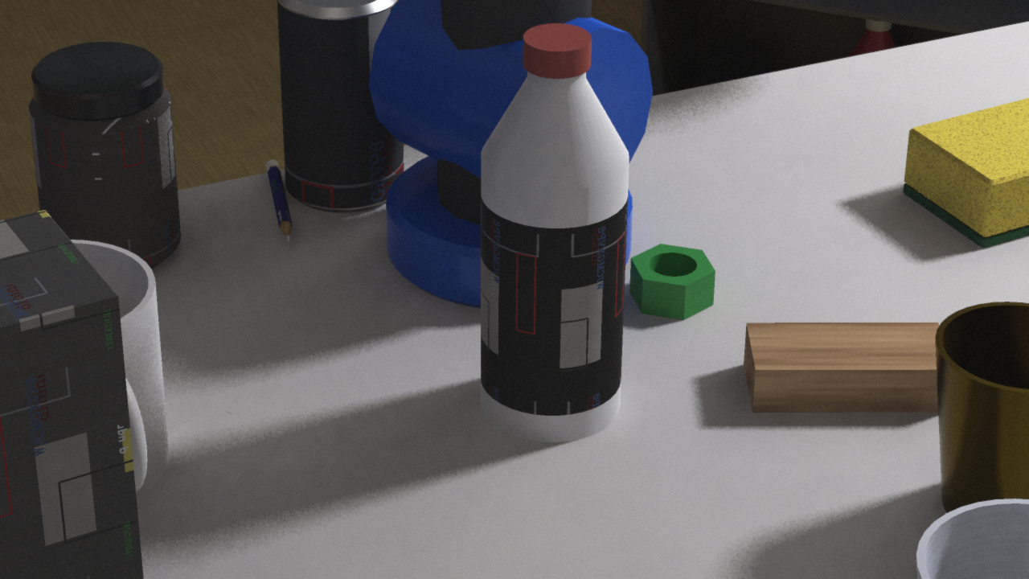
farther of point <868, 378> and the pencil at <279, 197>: the pencil at <279, 197>
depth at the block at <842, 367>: 111.7 centimetres
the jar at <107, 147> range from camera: 118.5 centimetres
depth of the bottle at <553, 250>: 105.1 centimetres
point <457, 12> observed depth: 116.6 centimetres
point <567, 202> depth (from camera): 103.9 centimetres
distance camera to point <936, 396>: 112.3 centimetres
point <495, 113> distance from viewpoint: 115.1 centimetres
